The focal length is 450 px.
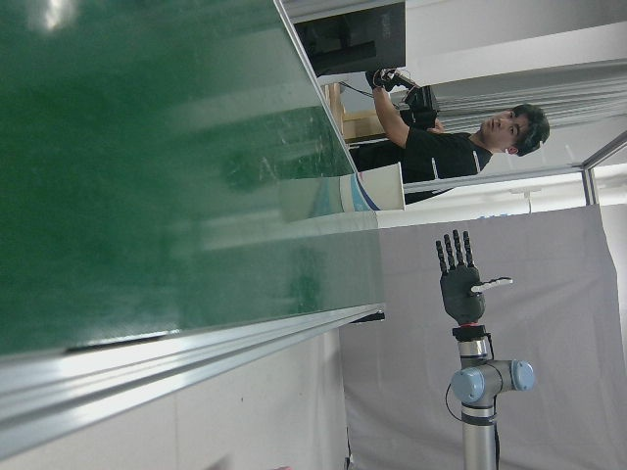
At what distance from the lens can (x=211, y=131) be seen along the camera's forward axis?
20.8cm

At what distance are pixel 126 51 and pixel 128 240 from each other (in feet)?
0.21

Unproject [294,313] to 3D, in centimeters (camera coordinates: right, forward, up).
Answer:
(-1.5, 32.0, -5.6)

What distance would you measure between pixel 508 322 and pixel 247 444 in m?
1.13

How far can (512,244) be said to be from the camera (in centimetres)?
157.9

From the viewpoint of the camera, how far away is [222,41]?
0.24 meters

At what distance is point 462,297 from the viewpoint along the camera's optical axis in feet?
4.18

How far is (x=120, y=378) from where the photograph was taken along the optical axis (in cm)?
13.1

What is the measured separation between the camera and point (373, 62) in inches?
50.34

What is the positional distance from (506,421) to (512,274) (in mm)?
496

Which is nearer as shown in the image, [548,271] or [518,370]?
[518,370]

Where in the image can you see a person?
[442,148]

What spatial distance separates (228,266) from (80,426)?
0.11 metres

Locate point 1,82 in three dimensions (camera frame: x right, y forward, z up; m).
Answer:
(-0.070, 0.100, 0.034)

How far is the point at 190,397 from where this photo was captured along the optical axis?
57.2cm

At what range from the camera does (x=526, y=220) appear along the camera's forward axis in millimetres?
1577

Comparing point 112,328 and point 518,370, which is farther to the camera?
point 518,370

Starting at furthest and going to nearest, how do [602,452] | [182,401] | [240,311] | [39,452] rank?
[602,452]
[182,401]
[39,452]
[240,311]
